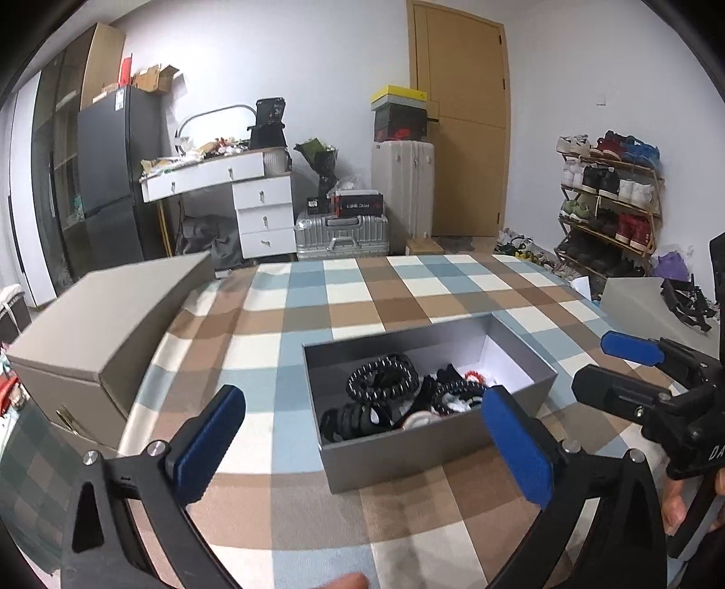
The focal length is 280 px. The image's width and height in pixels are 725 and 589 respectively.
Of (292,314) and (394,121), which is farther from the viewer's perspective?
(394,121)

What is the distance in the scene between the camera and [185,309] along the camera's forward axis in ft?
1.18

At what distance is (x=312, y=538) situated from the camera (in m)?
0.13

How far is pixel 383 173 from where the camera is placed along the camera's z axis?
154.9 centimetres

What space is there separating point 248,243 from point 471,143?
1.83 m

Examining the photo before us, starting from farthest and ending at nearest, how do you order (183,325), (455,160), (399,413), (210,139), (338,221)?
(455,160) → (210,139) → (338,221) → (183,325) → (399,413)

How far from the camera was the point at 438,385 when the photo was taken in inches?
9.71

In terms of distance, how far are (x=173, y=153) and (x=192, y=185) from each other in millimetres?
655

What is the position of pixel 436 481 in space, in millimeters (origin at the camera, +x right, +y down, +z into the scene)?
(54, 125, 171)

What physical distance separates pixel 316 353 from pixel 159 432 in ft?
0.57

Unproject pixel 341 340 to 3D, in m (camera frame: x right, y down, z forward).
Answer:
(-0.017, 0.025, 0.220)

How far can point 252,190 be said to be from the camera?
4.506ft

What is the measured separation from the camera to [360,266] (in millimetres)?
523

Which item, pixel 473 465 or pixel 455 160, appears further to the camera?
pixel 455 160

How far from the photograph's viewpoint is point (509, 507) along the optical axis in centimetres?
14.2

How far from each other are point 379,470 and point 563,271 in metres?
1.80

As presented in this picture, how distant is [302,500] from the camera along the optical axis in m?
0.16

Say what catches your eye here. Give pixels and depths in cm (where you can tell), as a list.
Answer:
- white desk (226, 176): 128.5 cm
- open grey box (435, 446): 16.2 cm
- shoe rack (607, 204)
- black beaded bracelet (457, 389)
- black coiled band (383, 378)
- large beige box (104, 317)
